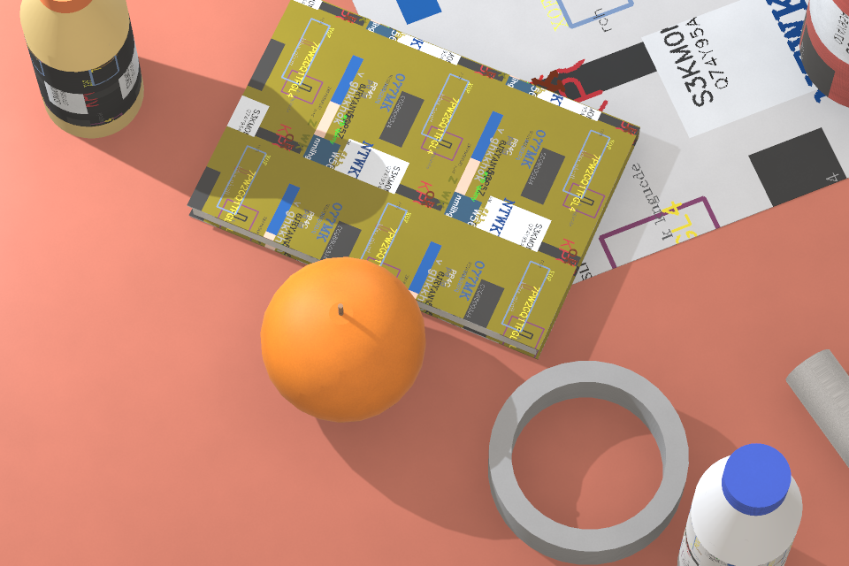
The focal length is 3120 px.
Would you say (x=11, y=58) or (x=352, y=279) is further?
(x=11, y=58)

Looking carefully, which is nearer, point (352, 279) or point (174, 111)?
point (352, 279)

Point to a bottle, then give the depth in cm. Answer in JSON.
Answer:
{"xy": [743, 511], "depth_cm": 139.6}

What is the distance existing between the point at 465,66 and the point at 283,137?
4.00 inches

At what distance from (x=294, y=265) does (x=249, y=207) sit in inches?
1.48

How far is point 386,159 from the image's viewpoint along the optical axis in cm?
159.4

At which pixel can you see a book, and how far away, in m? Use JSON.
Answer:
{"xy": [416, 171], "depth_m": 1.592}

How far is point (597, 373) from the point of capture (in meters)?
1.543

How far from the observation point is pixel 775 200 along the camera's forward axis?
1.601 m

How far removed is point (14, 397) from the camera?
5.135ft

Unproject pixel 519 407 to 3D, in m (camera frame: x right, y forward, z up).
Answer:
(0.047, 1.537, -0.061)

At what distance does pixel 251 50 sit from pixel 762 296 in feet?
0.972

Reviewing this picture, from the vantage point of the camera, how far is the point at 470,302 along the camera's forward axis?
5.137 feet

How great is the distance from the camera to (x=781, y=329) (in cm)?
157.6

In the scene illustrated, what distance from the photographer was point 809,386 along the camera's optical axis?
1.541m

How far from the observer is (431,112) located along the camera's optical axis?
160.3 centimetres

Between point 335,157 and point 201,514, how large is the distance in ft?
0.646

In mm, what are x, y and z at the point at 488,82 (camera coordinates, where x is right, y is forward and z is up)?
(33, 1609, 103)
